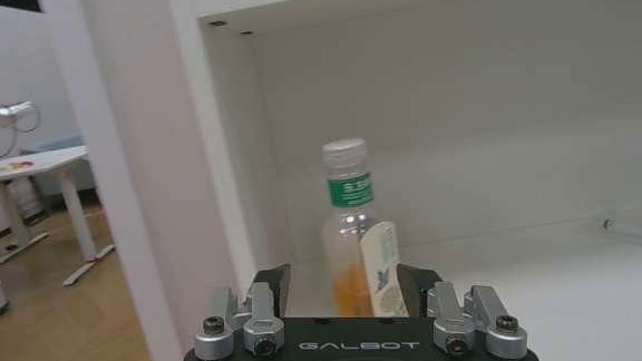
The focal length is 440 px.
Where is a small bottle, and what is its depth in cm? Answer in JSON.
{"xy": [344, 156], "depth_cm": 39.4}
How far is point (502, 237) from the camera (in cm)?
61.1
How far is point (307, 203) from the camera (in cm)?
62.7
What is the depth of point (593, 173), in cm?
60.8
